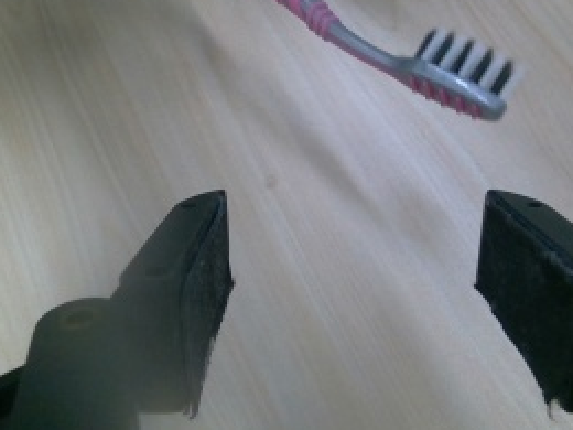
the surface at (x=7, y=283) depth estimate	23.8 cm
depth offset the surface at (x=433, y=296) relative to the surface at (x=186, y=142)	-4.0 cm
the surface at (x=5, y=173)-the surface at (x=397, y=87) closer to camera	the surface at (x=397, y=87)
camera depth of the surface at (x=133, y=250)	22.8 cm
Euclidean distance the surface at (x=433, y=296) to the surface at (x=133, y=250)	13.6 cm
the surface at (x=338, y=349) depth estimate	19.9 cm
